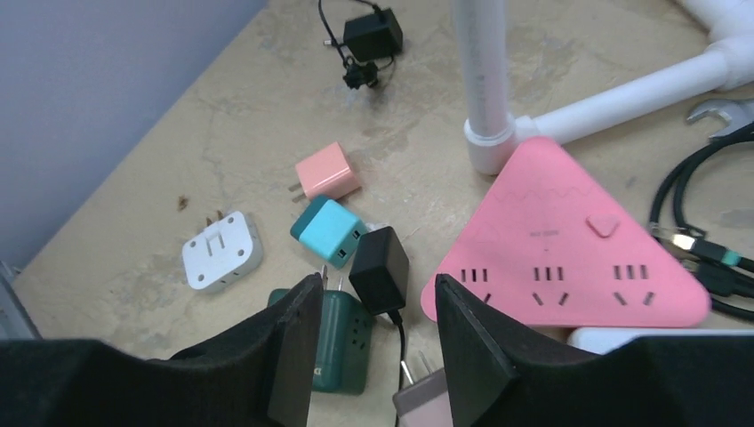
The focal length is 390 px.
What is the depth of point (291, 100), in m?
0.401
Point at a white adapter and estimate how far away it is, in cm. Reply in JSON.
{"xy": [223, 251], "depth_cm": 31.8}
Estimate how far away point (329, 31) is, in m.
0.389
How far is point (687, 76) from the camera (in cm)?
25.3
